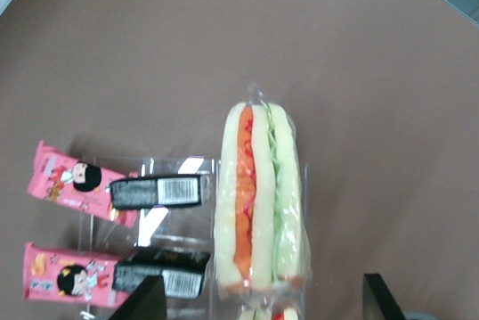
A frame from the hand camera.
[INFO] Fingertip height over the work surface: 28cm
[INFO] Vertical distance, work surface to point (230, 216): 23cm
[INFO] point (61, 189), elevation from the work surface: 7cm
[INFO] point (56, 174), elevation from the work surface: 7cm
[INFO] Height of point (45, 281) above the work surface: 7cm
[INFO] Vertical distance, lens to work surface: 44cm
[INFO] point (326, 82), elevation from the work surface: 0cm
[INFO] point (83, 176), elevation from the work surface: 7cm
